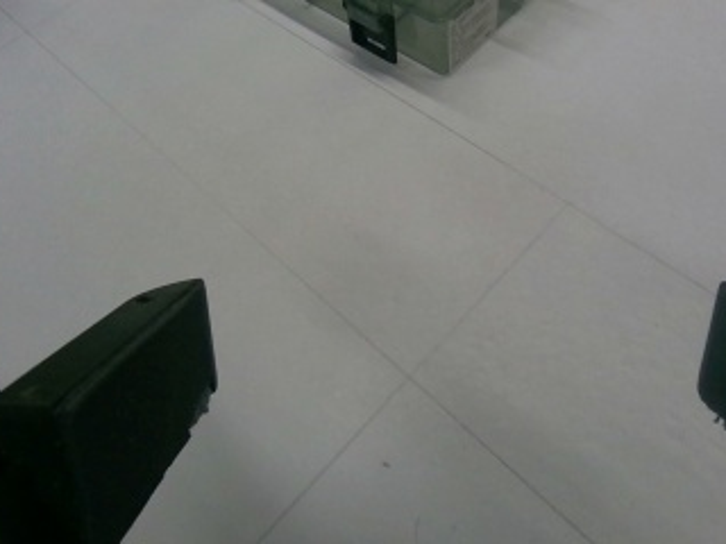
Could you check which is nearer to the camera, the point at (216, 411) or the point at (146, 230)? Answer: The point at (216, 411)
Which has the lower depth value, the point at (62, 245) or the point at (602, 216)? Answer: The point at (602, 216)
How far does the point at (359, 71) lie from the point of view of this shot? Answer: 9.5in
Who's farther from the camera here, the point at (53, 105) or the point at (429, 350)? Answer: The point at (53, 105)
